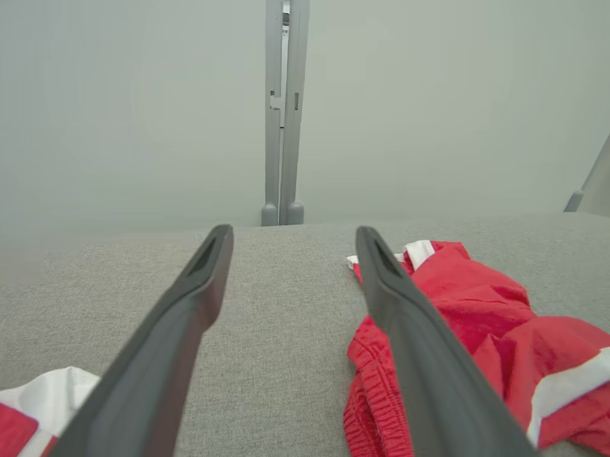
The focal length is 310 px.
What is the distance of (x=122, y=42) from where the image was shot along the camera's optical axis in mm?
512

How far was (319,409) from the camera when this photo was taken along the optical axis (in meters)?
0.223

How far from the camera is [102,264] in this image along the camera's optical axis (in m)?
0.339

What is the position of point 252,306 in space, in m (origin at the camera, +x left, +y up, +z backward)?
(0.050, -0.076, -0.298)

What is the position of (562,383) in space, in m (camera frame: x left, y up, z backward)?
(-0.168, -0.101, -0.206)

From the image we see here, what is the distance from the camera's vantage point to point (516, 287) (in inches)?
10.43

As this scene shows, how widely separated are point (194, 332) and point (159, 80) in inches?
24.82

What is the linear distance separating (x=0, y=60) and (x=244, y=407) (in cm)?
69.4

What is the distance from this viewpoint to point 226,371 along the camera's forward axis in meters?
0.240

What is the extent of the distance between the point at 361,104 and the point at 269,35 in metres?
0.243

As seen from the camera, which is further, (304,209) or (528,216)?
(304,209)

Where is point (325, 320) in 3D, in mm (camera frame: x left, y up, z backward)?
(-19, -85, -290)

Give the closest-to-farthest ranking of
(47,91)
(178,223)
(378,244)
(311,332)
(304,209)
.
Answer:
1. (378,244)
2. (311,332)
3. (47,91)
4. (178,223)
5. (304,209)

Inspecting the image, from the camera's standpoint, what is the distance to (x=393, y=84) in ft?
2.230

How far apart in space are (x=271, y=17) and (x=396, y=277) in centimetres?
63.4

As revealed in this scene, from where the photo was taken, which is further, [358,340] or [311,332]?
[311,332]

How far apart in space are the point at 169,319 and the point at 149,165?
0.667 m

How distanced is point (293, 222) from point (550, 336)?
62.6 cm

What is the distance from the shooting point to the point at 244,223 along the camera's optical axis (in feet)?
2.547

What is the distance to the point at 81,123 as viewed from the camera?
561mm

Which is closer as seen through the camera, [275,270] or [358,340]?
[358,340]

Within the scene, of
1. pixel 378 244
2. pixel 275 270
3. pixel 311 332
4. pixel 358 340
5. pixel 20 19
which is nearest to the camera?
pixel 378 244

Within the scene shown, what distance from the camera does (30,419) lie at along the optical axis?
0.148 m
